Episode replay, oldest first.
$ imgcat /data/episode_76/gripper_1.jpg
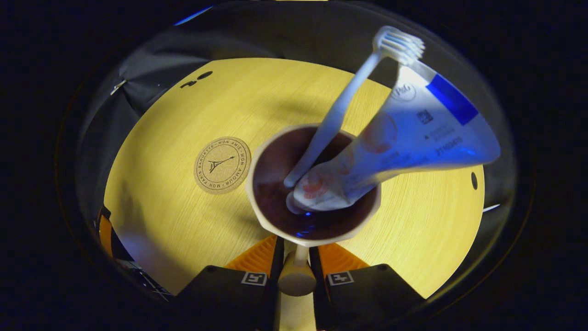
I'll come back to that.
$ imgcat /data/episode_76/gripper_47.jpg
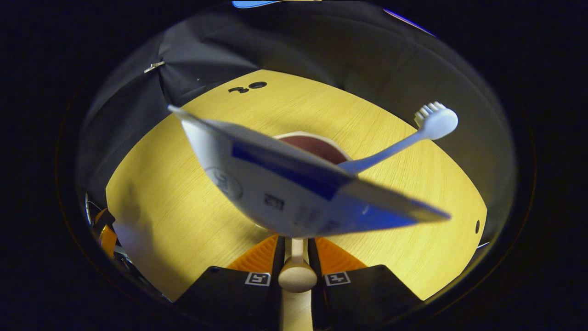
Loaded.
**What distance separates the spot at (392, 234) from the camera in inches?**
6.2

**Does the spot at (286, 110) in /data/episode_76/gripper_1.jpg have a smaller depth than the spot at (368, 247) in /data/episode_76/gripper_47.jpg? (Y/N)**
N

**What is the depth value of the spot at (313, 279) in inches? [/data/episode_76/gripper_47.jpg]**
2.4

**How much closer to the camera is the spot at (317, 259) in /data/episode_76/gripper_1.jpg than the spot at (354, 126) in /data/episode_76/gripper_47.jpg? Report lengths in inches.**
7.1

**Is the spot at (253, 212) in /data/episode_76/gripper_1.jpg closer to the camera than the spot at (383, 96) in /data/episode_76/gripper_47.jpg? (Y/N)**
Y

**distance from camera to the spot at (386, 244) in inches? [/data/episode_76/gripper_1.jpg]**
5.6

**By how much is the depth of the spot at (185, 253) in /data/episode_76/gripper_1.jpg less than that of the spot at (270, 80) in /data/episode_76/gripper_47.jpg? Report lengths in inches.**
9.4

